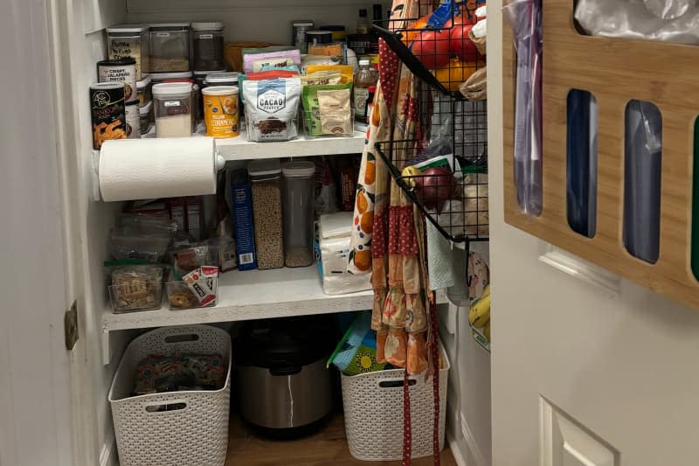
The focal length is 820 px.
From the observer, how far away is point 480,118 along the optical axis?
1611 mm

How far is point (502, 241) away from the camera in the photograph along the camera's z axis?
933mm

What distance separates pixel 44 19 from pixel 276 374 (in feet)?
4.68

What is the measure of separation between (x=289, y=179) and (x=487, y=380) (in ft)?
2.77

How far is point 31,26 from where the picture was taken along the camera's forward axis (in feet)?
3.37

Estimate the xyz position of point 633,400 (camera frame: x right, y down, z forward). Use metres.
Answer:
(0.25, 0.15, 0.72)

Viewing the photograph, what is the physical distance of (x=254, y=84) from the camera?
211 centimetres

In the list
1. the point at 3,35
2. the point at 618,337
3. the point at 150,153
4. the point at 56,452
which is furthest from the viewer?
the point at 150,153

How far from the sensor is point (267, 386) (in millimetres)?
2326

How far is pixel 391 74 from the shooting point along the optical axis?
1.58 meters

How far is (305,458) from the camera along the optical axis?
7.52 feet

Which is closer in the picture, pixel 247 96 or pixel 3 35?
pixel 3 35

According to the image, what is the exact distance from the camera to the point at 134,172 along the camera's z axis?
76.7 inches

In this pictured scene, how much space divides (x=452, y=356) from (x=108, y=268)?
97cm

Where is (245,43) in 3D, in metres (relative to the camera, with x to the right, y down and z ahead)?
(-0.32, -0.57, 2.48)

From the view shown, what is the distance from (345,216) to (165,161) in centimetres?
61

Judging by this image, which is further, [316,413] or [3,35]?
[316,413]

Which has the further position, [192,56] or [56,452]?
[192,56]

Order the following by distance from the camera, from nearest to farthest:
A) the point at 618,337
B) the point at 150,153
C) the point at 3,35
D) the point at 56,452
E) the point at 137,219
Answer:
the point at 618,337 → the point at 3,35 → the point at 56,452 → the point at 150,153 → the point at 137,219

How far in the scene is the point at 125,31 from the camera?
2.19m

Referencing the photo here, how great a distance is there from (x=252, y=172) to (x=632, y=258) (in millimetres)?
1861

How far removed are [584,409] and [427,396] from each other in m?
1.49

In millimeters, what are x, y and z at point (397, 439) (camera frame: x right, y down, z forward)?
(131, 568, 2262)
